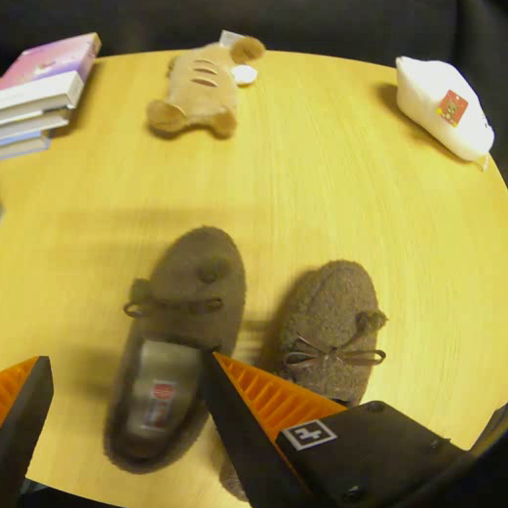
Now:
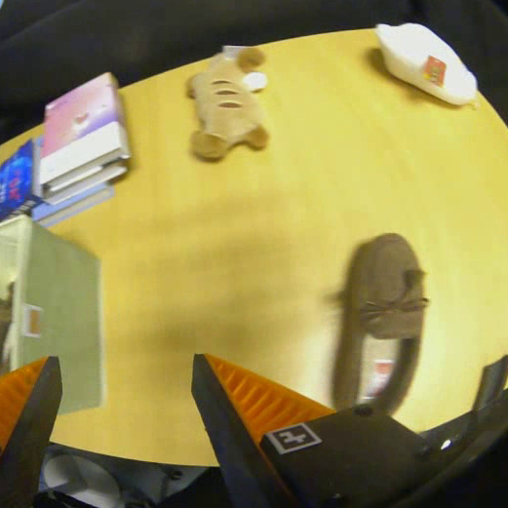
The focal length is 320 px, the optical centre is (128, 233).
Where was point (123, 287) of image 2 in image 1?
[15, 248]
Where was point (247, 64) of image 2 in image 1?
[240, 55]
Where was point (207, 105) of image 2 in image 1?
[179, 78]
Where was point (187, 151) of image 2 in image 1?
[141, 122]
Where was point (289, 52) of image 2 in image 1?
[295, 64]
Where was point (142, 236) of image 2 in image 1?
[57, 198]
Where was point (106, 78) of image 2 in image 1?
[90, 37]
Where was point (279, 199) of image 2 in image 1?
[223, 192]
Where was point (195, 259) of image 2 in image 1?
[102, 235]
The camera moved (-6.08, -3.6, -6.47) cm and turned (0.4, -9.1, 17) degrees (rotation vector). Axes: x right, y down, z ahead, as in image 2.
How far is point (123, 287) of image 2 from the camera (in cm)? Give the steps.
Match in image 1: (15, 248)
Lens distortion: too large to triangulate
Depth: about 47.2 cm
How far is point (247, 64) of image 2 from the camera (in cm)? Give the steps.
Match in image 1: (240, 55)
Lens distortion: too large to triangulate
Depth: about 44.4 cm
